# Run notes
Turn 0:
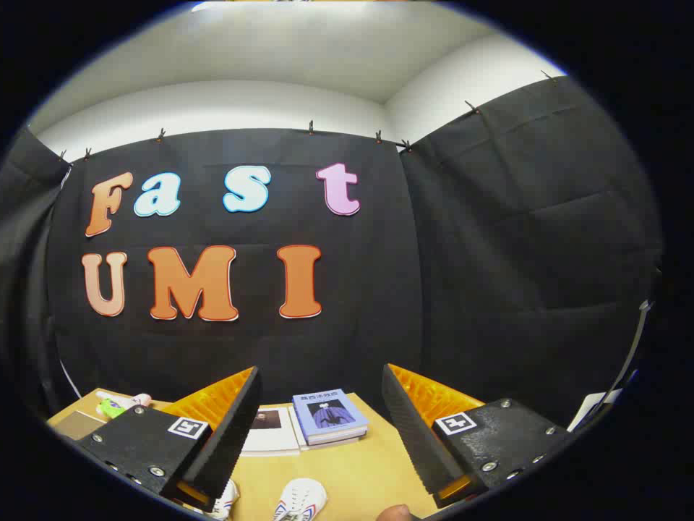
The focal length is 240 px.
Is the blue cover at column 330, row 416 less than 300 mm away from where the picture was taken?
Nope
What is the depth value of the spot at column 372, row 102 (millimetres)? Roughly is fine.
~1647 mm
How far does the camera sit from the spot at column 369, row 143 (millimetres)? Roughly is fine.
~1093 mm
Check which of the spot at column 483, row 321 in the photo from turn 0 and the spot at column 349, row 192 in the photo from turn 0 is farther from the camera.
The spot at column 349, row 192 in the photo from turn 0
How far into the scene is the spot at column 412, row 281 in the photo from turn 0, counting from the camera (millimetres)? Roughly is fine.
~1001 mm
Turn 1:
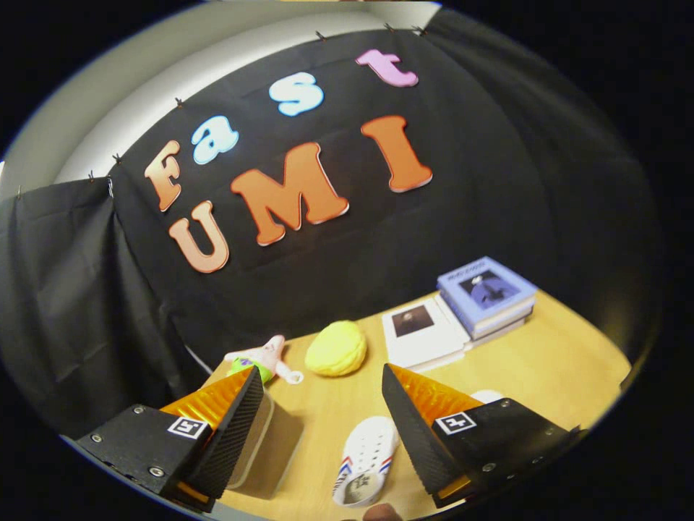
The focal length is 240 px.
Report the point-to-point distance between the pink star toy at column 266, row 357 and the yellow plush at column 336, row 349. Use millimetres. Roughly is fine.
~231 mm
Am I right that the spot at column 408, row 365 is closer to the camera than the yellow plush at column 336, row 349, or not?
Yep
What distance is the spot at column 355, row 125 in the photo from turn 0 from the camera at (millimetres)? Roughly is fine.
~1496 mm
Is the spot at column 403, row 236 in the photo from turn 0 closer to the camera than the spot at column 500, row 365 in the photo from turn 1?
Nope
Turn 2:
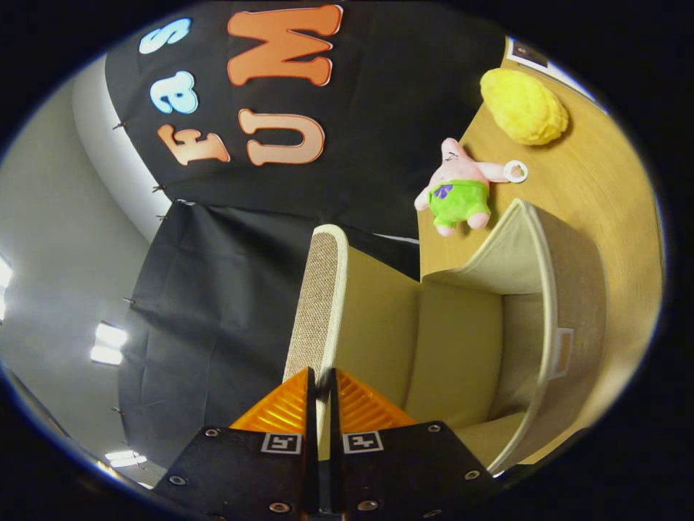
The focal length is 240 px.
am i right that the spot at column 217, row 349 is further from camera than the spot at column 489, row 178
Yep
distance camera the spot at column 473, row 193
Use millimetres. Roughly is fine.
~358 mm
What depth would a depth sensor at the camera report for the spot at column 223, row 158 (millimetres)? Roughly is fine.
~794 mm
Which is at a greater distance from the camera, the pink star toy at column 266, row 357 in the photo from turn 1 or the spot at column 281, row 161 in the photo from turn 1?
The spot at column 281, row 161 in the photo from turn 1
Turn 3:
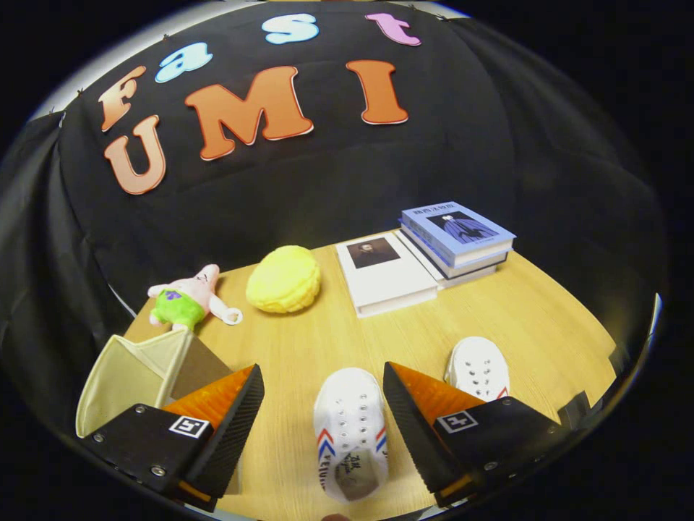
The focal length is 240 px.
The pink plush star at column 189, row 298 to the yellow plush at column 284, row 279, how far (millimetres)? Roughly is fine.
~228 mm
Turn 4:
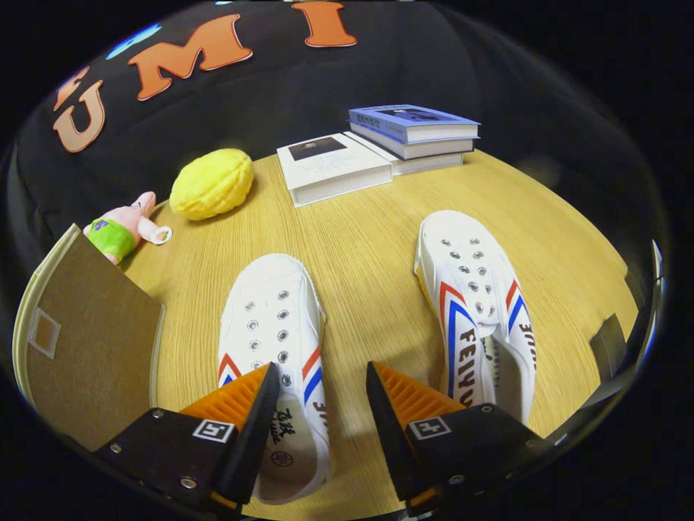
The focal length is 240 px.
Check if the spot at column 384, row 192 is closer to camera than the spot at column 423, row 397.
Nope
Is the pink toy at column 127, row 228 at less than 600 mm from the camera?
Yep
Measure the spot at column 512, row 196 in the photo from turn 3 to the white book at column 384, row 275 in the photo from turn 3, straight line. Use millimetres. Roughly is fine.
~786 mm
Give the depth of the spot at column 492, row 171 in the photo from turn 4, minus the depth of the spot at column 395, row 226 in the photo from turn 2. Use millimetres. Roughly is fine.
-728 mm
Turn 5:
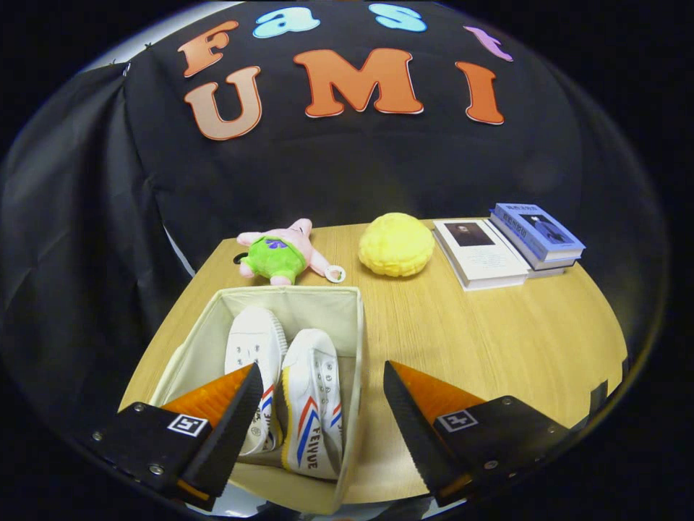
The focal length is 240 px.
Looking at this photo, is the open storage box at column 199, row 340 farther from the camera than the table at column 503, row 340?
Nope
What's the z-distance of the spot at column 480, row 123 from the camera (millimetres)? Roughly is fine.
~548 mm
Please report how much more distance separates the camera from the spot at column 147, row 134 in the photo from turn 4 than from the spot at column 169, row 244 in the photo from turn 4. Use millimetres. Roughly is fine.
~76 mm
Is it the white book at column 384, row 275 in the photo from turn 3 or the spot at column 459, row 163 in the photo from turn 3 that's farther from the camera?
The spot at column 459, row 163 in the photo from turn 3
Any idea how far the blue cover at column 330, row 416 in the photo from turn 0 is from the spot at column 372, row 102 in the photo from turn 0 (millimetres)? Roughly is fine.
~2380 mm
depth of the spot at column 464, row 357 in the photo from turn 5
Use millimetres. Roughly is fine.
~312 mm
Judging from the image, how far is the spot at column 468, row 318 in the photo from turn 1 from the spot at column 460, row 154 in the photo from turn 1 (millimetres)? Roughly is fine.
~632 mm
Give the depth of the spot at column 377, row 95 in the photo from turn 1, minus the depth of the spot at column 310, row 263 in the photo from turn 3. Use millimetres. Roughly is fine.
201 mm
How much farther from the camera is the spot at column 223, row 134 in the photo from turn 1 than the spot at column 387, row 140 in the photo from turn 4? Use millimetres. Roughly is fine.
353 mm
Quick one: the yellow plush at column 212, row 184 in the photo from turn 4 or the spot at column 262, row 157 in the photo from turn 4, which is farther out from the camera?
The spot at column 262, row 157 in the photo from turn 4
